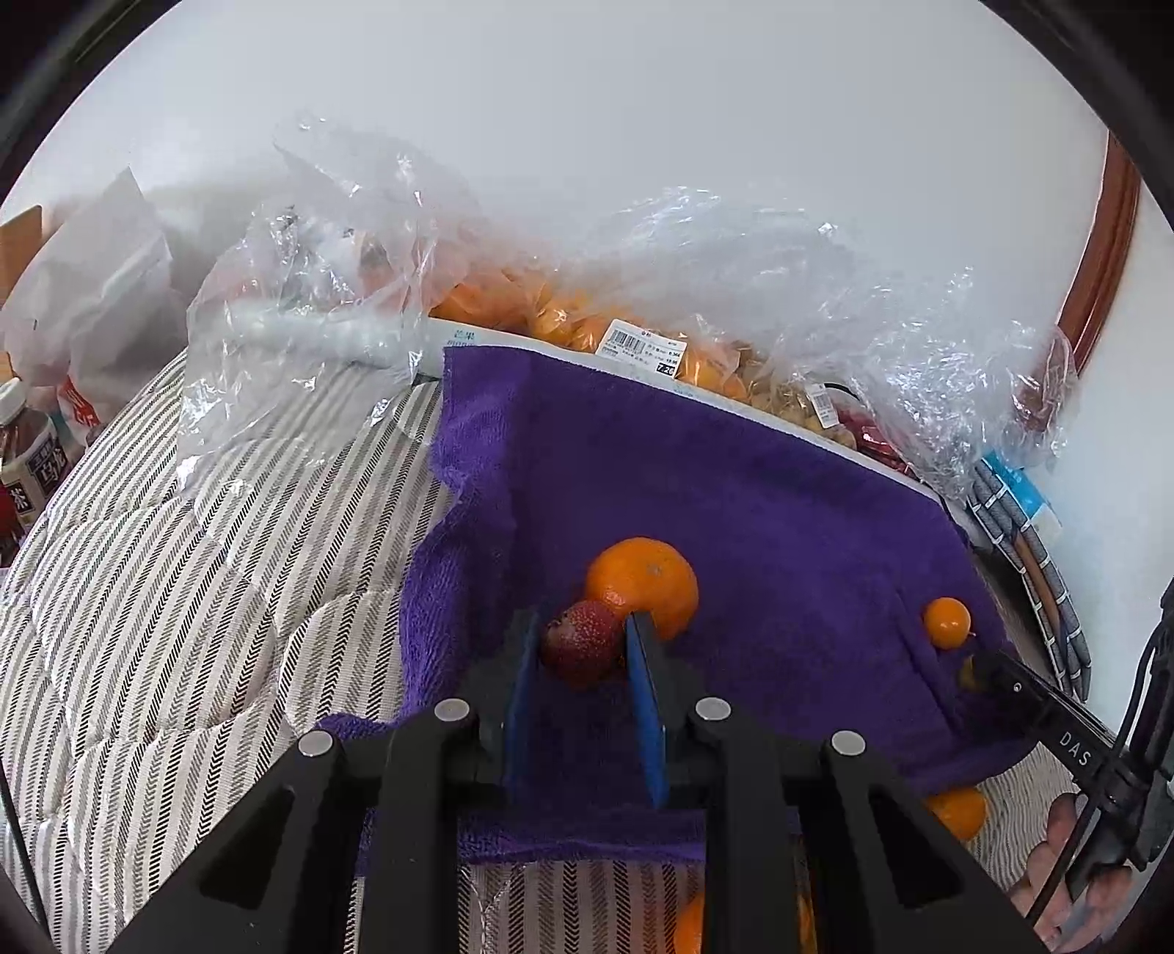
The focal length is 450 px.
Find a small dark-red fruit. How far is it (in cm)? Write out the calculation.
Pixel: (582, 643)
Edges: (567, 680), (600, 602)
Apparent size = √((600 - 567)² + (680 - 602)²) = 85 px
Actual size ≈ 2.3 cm
Depth = focal length × actual size / apparent size = 450 × 2.3 / 85 = 12.2 cm
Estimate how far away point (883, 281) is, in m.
0.30
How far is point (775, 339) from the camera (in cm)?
33.3
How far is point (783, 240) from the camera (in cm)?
30.7
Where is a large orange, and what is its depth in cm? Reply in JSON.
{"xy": [643, 584], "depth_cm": 14.5}
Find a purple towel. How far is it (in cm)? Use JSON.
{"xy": [771, 514], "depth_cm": 23.7}
